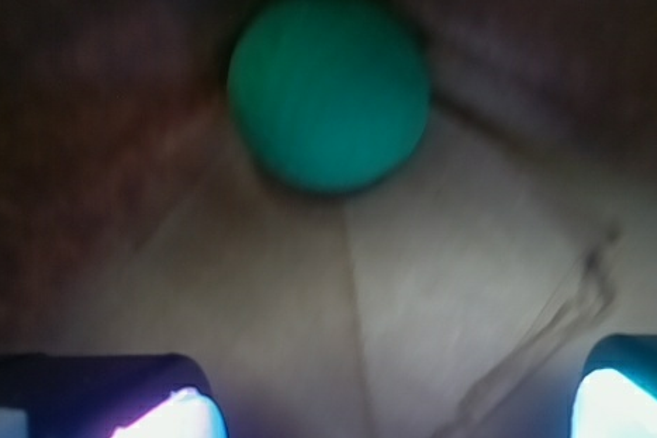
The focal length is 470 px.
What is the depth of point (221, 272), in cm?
11.1
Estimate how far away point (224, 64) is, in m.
0.102
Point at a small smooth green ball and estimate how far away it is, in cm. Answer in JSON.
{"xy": [329, 89], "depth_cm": 8.6}
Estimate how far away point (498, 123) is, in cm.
11.0
